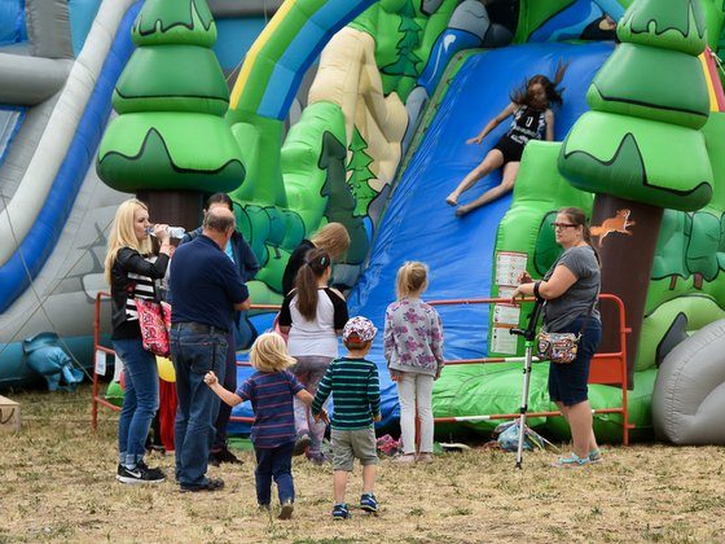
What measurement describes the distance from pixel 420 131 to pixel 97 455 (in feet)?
24.2

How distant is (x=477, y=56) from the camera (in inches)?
853

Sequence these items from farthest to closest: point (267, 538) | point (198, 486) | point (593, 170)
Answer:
point (593, 170) → point (198, 486) → point (267, 538)

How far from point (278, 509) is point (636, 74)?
4880mm

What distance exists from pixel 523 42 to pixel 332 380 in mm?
10639

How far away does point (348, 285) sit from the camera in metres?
19.7

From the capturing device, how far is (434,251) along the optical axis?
756 inches

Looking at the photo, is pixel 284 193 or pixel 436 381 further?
pixel 284 193

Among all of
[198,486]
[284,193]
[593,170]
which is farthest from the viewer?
[284,193]

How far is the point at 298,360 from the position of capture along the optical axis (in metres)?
13.9

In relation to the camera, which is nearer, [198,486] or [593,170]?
[198,486]

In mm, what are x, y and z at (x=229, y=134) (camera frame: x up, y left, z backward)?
(856, 824, -16350)

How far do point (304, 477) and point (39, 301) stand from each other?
6887 millimetres

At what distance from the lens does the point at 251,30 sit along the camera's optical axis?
23.4m

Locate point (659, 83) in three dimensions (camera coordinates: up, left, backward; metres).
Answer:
(1.10, -1.74, -15.42)

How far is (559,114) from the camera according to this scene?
19920mm

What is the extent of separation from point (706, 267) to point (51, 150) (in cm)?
550

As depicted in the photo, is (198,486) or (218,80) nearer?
(198,486)

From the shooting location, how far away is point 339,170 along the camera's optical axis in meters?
20.1

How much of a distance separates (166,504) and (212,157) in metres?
4.36

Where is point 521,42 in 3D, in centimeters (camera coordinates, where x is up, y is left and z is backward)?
(191, -132, -2187)

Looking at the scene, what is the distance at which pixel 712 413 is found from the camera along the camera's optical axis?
616 inches

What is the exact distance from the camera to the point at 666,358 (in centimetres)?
1610
